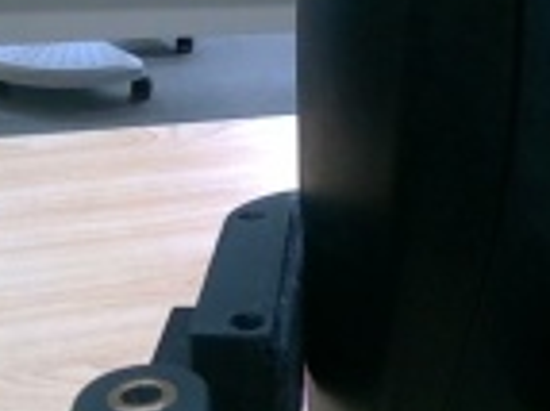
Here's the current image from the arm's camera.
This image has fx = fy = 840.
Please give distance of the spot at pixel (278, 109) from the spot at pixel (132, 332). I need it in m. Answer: It comes to 1.693 metres.
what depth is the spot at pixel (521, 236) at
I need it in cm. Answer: The spot at pixel (521, 236) sits about 7.5 centimetres away.
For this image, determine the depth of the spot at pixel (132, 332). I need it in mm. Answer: Depth: 391 millimetres.
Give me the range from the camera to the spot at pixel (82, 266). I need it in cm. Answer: 43.6 centimetres or so.
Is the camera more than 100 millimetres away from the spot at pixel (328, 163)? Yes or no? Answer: no
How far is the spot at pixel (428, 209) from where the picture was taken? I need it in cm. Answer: The depth is 7.5 centimetres.
